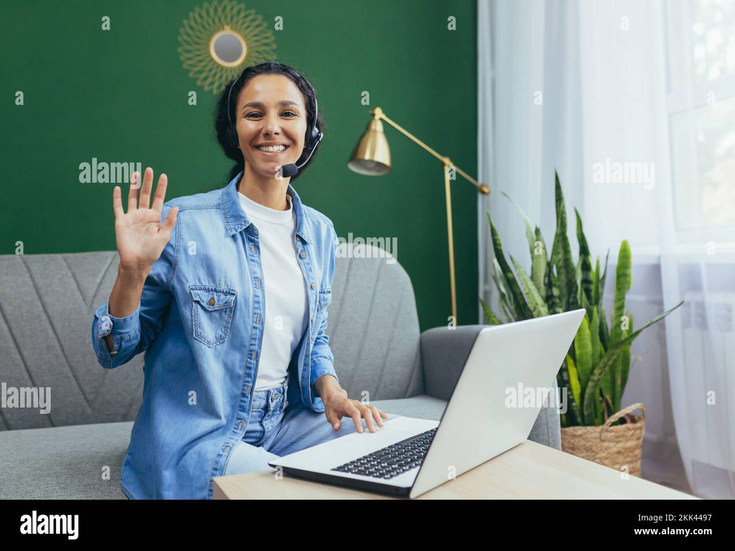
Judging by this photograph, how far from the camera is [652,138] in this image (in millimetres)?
2264

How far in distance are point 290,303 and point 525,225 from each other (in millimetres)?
1515

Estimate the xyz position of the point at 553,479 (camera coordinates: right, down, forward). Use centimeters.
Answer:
(24, 26, 78)

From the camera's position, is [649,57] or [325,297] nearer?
[325,297]

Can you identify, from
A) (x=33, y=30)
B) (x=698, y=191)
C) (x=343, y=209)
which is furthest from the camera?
(x=343, y=209)

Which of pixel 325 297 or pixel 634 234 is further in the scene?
pixel 634 234

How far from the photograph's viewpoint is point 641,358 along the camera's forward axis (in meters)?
2.37

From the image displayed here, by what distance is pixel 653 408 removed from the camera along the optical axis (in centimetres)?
237

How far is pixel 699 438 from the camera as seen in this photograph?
6.87 feet

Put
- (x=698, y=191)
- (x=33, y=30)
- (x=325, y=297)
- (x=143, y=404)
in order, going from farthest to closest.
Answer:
(x=33, y=30) > (x=698, y=191) > (x=325, y=297) > (x=143, y=404)

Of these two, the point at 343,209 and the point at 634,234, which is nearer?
the point at 634,234

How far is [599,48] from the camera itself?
2469 millimetres

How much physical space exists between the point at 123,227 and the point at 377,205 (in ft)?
7.08

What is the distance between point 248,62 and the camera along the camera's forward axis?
288 centimetres

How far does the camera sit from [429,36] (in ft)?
10.5

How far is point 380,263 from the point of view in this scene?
2.36 meters

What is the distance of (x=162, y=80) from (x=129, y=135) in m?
0.29

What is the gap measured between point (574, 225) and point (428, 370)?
0.91 m

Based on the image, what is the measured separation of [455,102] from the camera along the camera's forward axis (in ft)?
10.7

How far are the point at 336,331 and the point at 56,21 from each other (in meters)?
1.80

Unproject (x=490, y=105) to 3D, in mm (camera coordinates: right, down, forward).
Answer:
(635, -874, 3142)

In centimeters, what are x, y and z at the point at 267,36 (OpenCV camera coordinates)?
(-47, -113, 290)

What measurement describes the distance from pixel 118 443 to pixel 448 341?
3.53 feet
